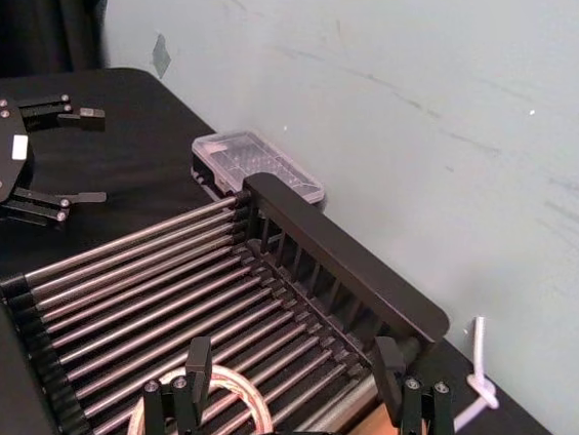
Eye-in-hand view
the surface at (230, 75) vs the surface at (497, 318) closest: the surface at (497, 318)
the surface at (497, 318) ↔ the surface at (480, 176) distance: 0.121 metres
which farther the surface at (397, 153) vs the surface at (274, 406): the surface at (397, 153)
